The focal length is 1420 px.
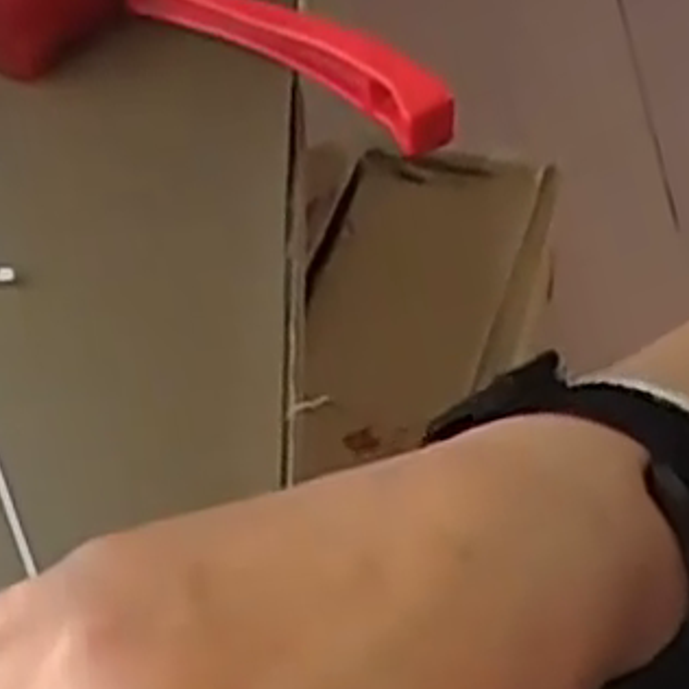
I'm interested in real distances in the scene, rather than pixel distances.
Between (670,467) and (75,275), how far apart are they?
0.378 metres

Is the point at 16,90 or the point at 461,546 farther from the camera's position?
the point at 16,90

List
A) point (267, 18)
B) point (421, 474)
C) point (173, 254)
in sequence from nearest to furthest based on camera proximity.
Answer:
point (421, 474), point (267, 18), point (173, 254)

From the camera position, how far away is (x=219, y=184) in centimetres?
58.2

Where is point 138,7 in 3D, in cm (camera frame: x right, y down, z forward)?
(-8.0, -13.1, 56.3)

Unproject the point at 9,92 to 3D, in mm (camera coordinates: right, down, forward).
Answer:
(-127, -95, 549)

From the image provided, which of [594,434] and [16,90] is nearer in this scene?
[594,434]

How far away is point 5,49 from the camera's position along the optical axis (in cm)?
58.3

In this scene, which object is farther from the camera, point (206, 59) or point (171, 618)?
point (206, 59)

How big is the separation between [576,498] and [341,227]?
87.5 centimetres

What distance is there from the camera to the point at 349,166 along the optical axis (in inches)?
44.05

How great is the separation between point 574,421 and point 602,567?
0.132 ft

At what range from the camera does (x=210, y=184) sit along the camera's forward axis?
582 mm

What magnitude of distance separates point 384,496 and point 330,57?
0.317 metres

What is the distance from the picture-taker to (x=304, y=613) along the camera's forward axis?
0.660 ft

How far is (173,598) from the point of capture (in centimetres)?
20.2

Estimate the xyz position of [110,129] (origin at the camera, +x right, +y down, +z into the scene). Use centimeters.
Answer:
(-9.2, -8.4, 56.8)

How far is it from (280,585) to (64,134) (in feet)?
1.268

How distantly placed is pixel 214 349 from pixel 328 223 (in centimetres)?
46.1

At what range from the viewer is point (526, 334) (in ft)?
3.629

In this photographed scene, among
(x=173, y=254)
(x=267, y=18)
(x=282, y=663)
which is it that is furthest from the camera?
(x=173, y=254)

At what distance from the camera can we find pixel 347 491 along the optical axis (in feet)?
0.754

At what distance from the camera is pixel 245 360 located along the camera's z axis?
25.50 inches
